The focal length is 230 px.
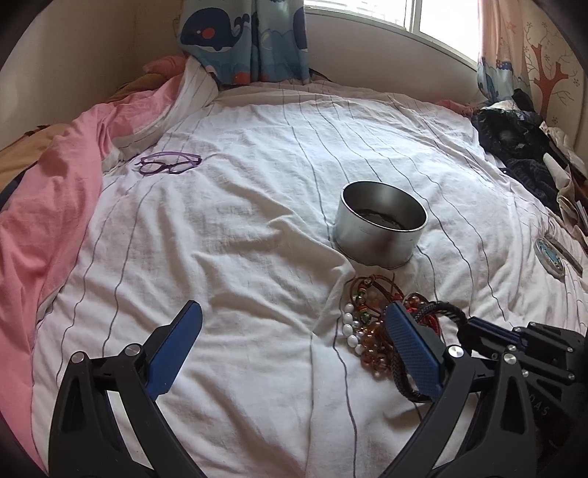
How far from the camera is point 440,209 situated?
279 millimetres

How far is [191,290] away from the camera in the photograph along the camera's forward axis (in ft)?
0.579

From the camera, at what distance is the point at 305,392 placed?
4.64 inches

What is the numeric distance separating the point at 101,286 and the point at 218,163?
9.70 inches

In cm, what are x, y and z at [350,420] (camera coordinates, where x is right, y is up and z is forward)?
(3.4, -10.5, 9.8)

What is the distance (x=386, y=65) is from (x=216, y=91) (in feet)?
2.699

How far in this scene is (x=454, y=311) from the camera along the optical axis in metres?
0.127

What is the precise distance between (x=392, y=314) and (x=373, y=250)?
0.361ft

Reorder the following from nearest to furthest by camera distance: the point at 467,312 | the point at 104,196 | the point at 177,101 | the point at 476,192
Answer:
the point at 467,312
the point at 104,196
the point at 476,192
the point at 177,101

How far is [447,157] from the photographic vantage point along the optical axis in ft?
1.666

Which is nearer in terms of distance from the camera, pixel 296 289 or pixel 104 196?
pixel 296 289

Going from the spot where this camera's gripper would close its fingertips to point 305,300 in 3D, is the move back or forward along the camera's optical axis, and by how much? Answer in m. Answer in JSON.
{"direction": "forward", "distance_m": 0.048}

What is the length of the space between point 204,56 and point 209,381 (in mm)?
925

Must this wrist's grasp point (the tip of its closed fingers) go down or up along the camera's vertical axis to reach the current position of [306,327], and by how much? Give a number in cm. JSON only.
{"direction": "down", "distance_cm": 3.2}

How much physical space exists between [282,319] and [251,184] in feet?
0.582

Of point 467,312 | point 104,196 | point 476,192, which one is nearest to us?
point 467,312

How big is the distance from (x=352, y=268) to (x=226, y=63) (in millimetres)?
897

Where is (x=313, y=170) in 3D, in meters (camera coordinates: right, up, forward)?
(0.032, 0.105, 0.332)

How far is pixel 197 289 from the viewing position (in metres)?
0.178

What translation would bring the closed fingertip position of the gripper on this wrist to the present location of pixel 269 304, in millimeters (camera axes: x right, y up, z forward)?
(-17, -16, 43)

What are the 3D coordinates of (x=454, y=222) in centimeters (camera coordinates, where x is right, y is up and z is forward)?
(22.6, 2.4, 25.7)

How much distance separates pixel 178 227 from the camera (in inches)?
8.56

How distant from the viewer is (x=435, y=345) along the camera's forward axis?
0.229 feet

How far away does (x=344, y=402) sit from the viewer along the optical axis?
110mm

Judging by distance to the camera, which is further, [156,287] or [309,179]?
[309,179]

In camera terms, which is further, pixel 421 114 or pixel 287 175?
pixel 421 114

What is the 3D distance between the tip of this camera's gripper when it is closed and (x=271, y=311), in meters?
0.047
